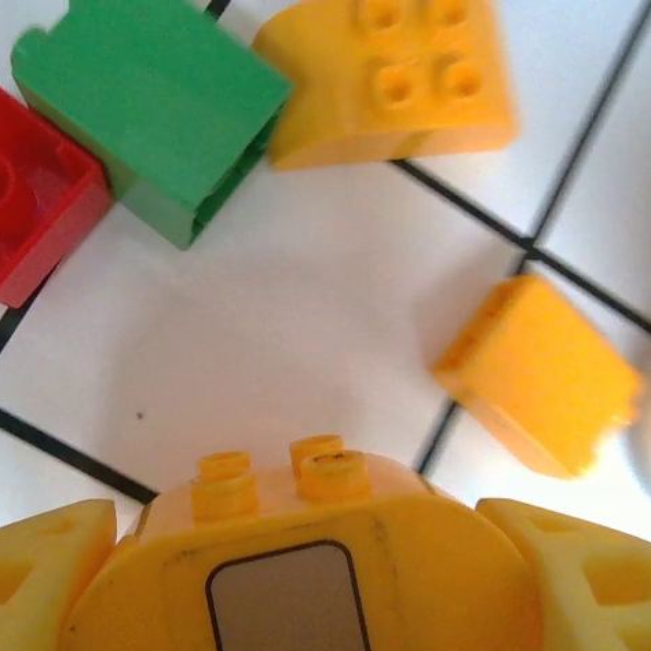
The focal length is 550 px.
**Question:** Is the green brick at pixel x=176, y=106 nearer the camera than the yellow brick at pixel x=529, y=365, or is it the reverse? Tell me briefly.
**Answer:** The nearer one is the green brick.

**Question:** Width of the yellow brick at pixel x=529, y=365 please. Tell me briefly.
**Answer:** About 1.5in.

